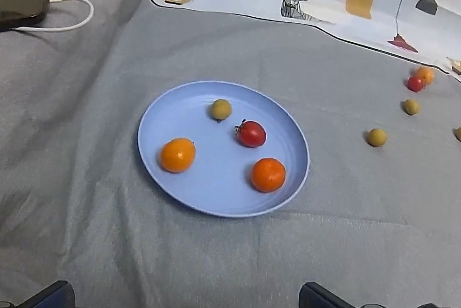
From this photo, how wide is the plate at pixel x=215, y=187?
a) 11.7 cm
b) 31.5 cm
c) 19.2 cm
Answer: c)
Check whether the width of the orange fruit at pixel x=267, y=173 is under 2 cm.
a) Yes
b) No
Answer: b)
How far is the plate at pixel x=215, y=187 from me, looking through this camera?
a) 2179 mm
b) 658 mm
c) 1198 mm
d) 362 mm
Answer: d)
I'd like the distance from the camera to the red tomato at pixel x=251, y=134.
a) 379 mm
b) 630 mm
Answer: a)
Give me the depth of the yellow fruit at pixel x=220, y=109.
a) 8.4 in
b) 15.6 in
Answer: b)
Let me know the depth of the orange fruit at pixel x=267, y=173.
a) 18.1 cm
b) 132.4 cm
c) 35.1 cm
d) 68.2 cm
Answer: c)
